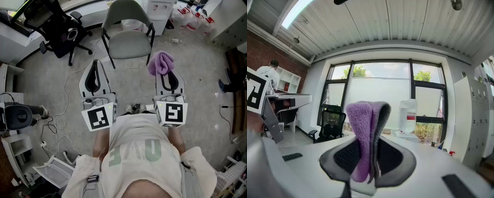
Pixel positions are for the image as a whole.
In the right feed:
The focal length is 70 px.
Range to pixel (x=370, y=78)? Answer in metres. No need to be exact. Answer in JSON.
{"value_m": 1.85}
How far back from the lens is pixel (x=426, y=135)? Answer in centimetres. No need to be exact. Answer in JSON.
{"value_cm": 127}
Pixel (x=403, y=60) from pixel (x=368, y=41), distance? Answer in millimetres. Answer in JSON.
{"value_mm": 1060}
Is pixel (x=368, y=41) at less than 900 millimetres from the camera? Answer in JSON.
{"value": false}
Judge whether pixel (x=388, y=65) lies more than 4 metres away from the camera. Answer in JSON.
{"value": false}
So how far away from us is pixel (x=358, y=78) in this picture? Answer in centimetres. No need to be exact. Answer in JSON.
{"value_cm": 195}
